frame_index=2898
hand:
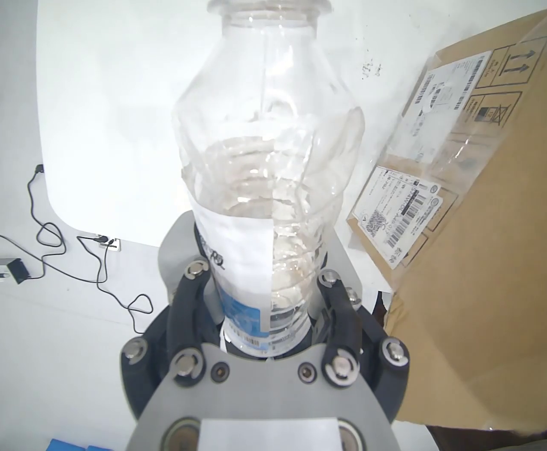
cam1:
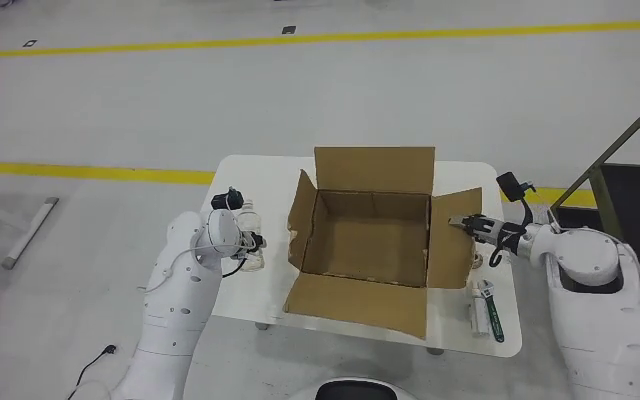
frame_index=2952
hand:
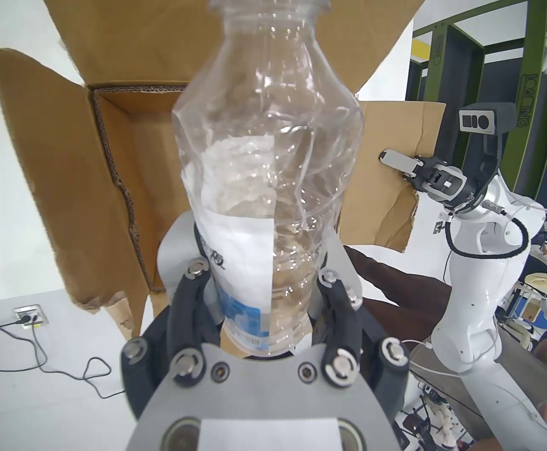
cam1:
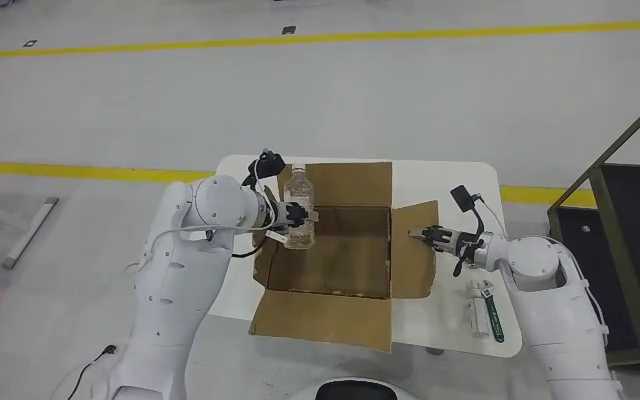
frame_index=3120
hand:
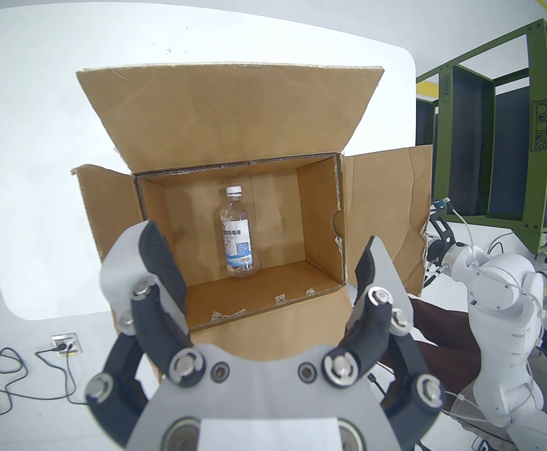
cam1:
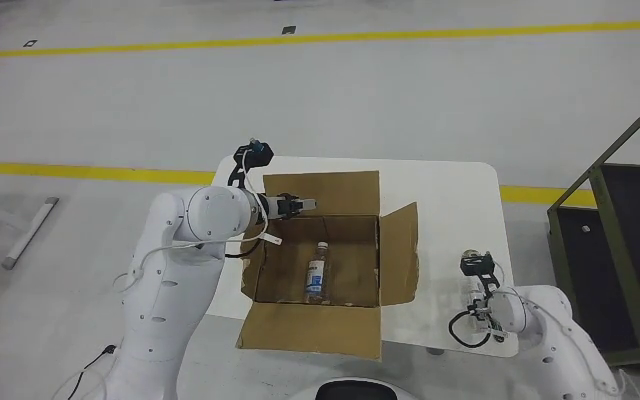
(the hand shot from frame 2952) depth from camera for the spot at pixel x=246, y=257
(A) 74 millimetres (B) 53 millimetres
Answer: A
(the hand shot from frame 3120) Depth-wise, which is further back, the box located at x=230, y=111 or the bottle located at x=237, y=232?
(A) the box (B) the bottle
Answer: B
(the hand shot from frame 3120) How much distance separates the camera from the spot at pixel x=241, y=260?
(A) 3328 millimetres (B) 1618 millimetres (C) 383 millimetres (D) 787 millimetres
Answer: C
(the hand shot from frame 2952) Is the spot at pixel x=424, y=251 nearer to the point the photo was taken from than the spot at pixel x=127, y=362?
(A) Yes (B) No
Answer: B
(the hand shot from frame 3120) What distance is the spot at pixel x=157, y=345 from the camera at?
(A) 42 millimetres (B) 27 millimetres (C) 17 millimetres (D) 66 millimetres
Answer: D
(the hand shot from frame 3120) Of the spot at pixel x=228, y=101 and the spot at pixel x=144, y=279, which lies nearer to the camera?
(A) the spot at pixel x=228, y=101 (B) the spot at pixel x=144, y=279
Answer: B
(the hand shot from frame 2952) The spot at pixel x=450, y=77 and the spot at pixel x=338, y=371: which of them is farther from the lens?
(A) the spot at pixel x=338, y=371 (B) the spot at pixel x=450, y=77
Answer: B
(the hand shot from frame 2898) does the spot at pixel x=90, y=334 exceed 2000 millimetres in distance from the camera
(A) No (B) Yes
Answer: A
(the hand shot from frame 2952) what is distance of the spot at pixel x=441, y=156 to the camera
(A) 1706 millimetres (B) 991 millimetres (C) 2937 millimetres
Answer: B
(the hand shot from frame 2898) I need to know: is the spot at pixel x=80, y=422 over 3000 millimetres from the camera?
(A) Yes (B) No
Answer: B
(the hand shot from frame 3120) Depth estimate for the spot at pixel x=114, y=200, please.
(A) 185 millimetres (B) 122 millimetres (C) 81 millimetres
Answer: A
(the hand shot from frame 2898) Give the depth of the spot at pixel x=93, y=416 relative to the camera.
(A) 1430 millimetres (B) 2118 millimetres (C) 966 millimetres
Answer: A
